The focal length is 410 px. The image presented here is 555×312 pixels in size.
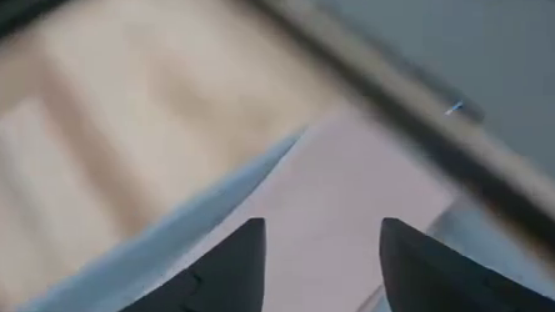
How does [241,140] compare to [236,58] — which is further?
[236,58]

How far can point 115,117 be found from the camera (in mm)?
375

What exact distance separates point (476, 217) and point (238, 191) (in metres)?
0.175

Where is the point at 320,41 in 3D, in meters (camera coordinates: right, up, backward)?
(0.041, 0.107, -0.384)

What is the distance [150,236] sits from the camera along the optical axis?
30.0 centimetres

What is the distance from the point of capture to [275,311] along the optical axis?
0.275m

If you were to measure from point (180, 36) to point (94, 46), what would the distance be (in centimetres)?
9.2

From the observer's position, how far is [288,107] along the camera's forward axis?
0.361 m

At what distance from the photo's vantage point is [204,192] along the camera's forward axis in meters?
0.314

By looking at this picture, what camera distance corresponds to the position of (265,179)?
1.056 ft

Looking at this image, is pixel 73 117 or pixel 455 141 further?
pixel 73 117

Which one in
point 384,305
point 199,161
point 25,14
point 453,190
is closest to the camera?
point 384,305

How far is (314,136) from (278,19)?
148mm

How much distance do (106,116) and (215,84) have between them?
0.342ft

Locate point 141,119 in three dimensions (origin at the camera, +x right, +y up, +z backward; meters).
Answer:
(-0.123, 0.033, -0.370)

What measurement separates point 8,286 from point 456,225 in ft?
1.106

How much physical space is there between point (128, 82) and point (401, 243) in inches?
14.23

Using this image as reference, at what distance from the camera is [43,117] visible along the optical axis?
1.261ft

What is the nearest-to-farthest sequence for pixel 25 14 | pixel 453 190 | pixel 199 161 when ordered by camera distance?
pixel 453 190 → pixel 199 161 → pixel 25 14

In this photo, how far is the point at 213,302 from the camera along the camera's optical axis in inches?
2.45

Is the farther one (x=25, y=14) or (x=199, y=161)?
(x=25, y=14)

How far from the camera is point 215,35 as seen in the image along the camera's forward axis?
1.356 feet

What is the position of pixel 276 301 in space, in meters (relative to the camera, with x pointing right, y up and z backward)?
(0.000, -0.101, -0.278)
